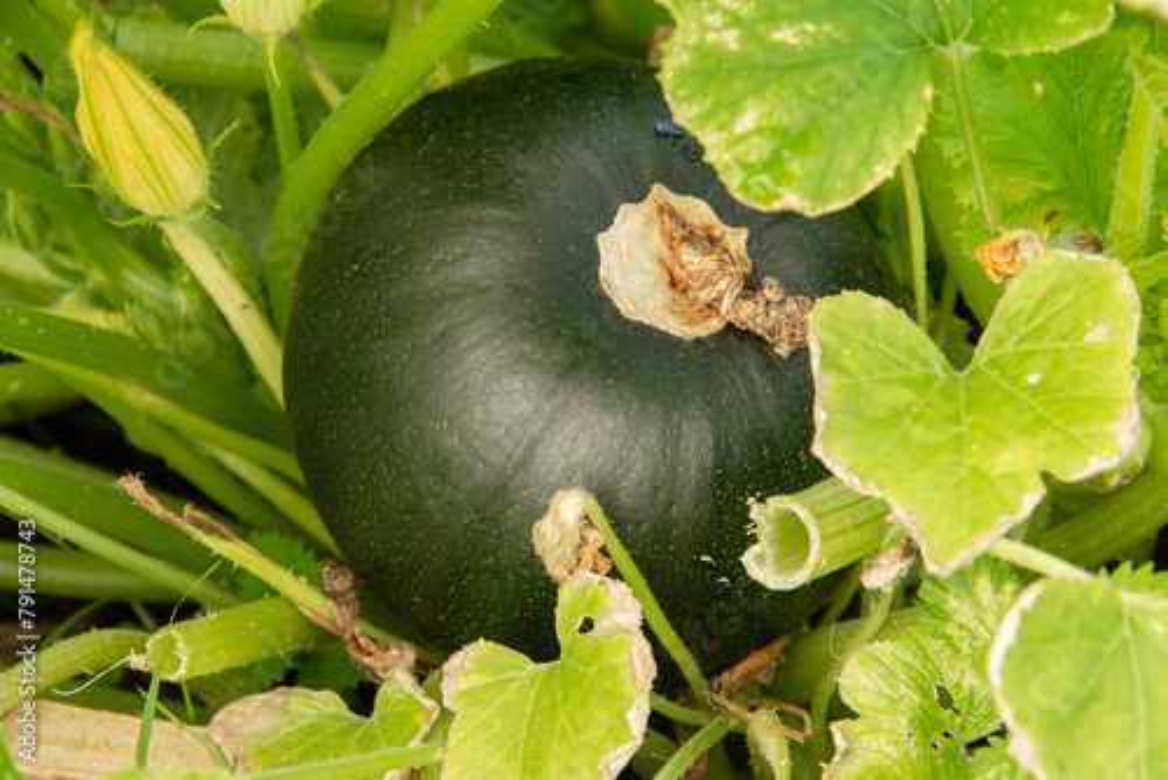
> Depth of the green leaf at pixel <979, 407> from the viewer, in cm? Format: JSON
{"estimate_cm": 52.3}
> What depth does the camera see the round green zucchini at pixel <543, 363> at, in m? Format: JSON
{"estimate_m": 0.591}
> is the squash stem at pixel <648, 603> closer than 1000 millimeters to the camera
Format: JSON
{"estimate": true}
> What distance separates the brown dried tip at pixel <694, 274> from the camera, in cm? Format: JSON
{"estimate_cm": 59.3}
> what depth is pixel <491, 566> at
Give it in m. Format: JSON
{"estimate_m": 0.609}
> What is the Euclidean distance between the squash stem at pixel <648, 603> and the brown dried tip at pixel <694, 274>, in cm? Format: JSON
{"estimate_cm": 10.4}
